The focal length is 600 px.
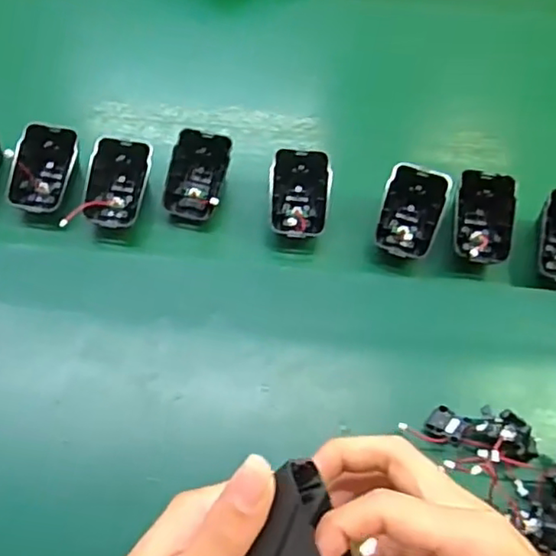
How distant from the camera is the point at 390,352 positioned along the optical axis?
1.449 ft

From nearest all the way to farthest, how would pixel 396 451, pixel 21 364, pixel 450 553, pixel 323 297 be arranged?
pixel 450 553 < pixel 396 451 < pixel 21 364 < pixel 323 297

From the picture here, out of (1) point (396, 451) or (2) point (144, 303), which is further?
(2) point (144, 303)

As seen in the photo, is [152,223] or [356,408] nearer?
[356,408]

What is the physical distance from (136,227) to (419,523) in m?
0.309

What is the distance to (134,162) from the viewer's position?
46.0 cm

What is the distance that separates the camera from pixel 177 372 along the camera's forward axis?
40.3cm

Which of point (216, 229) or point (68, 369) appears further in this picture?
point (216, 229)

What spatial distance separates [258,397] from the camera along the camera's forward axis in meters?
0.398

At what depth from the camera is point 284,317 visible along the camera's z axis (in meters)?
0.445

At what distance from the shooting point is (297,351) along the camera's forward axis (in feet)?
1.401

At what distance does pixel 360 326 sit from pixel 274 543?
230 mm

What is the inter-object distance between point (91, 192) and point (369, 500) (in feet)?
1.005

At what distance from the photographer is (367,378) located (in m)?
0.421

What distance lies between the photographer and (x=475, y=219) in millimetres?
482

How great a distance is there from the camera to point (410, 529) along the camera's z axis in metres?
0.247

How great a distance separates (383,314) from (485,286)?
85mm

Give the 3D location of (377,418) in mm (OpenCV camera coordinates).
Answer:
(64, 91, 399)

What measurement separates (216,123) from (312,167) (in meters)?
0.113

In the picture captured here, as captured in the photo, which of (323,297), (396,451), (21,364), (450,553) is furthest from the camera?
(323,297)

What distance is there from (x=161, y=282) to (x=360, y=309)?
15.1cm

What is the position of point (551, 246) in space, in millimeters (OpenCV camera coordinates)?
(207, -24, 474)

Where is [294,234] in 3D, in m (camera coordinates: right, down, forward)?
(0.012, -0.033, 0.452)
